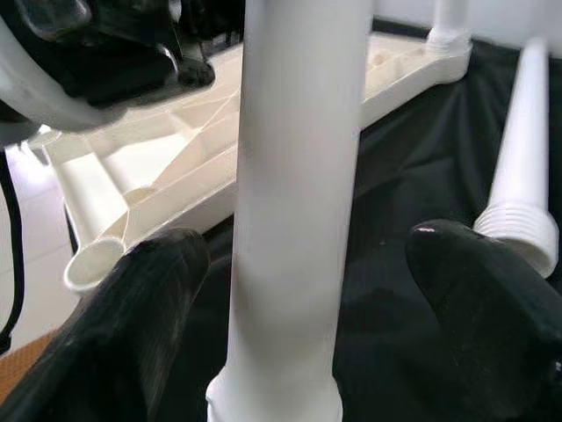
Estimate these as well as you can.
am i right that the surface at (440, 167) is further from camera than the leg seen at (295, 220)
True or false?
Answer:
True
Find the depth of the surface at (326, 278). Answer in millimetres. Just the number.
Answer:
100
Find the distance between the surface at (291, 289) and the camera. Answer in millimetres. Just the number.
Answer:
96
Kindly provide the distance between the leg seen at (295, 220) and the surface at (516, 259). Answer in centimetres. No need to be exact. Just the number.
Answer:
5
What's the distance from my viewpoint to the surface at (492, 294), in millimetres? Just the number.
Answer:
66
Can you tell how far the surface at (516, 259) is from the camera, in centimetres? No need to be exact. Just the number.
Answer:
7
